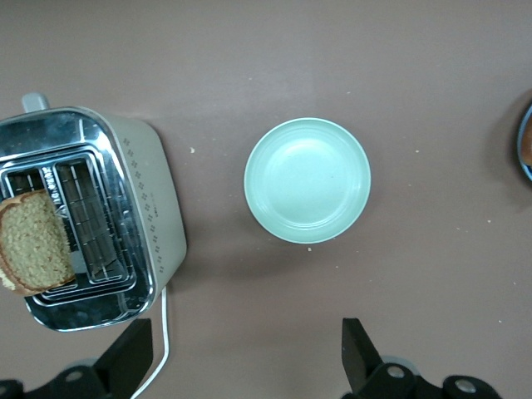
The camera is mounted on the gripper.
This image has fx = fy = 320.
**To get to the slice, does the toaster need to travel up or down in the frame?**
down

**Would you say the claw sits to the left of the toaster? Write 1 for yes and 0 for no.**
0

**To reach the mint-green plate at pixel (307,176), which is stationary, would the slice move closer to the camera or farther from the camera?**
farther

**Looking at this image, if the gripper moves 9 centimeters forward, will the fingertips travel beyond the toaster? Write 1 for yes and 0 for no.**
0

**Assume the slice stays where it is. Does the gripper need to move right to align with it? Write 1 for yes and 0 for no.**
0

